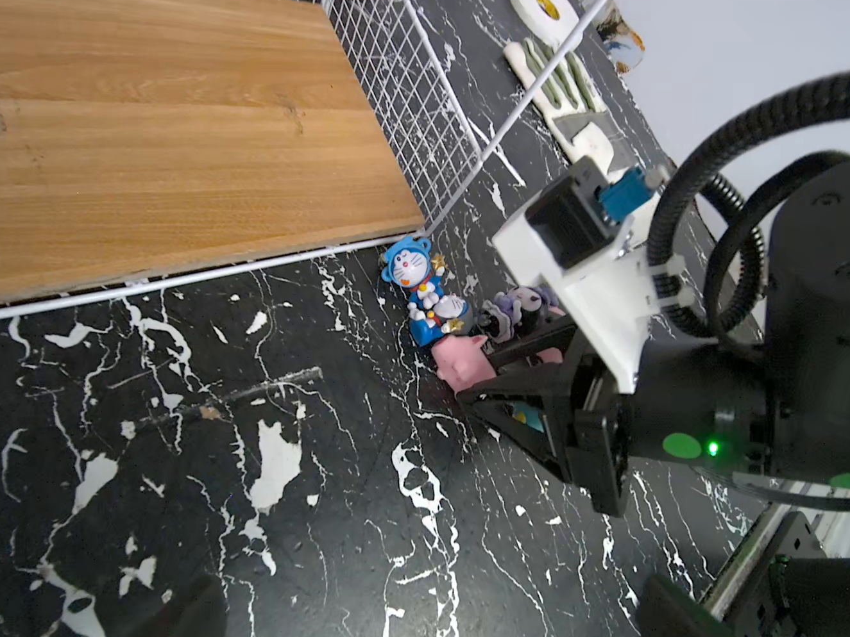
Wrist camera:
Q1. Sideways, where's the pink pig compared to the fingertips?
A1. 2.0 cm right.

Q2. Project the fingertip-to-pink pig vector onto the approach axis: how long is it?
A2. 17.3 cm.

